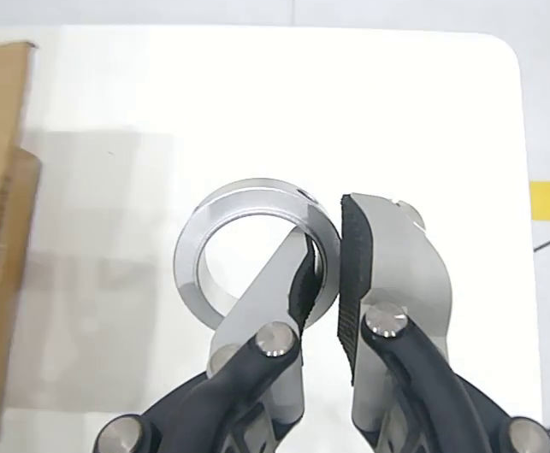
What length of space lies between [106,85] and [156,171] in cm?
9.6

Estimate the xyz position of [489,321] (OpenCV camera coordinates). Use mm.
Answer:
(167, 79, 309)

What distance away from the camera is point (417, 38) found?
35.8 centimetres

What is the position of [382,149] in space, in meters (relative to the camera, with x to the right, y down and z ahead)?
(0.089, -0.062, 0.344)

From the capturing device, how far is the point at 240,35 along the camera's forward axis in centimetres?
37.9

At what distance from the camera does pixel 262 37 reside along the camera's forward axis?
0.376 m

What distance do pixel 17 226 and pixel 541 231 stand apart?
92.5 cm

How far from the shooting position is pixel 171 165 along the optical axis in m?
0.366

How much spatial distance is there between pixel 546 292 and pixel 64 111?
35.58 inches

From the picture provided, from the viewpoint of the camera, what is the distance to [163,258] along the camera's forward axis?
0.353 meters

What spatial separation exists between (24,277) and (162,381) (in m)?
0.142

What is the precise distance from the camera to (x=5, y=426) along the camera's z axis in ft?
1.139

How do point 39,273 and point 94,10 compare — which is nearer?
point 39,273

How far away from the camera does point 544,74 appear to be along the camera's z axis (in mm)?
924

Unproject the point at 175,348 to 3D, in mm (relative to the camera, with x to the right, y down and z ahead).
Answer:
(-76, 96, 339)

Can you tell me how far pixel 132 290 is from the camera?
1.155ft

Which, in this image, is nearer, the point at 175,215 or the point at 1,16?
the point at 175,215

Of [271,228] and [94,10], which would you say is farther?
[94,10]

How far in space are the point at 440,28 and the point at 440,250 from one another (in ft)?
2.881

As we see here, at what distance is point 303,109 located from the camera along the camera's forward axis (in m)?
0.359

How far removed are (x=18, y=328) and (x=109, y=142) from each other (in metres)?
0.163
